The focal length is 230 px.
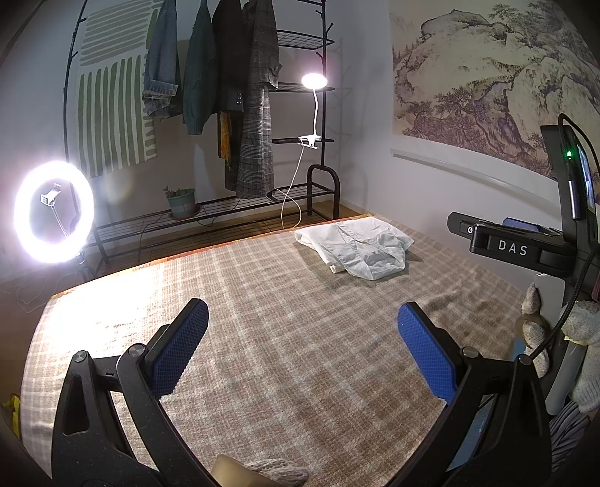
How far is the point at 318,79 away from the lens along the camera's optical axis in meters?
0.83

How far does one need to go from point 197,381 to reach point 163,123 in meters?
1.43

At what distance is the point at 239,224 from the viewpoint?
143.8 centimetres

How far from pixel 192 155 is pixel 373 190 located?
1.25 meters

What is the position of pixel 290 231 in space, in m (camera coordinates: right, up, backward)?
(-0.029, 0.022, -0.697)

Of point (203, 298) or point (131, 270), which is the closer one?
point (203, 298)

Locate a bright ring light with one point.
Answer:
(52,211)

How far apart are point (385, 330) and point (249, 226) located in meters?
1.21

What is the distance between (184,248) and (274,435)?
47.26 inches

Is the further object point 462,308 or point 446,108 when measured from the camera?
point 446,108

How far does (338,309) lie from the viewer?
39.7 cm

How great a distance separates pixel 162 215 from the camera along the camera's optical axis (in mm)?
1086

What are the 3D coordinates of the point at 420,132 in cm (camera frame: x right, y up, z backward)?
(66.3, 57.9, -104.3)

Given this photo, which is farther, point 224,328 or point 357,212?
point 357,212

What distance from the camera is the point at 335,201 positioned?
4.419ft

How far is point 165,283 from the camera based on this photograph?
17.99 inches

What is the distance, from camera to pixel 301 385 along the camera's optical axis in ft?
0.85

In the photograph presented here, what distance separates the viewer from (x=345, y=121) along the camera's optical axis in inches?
62.90
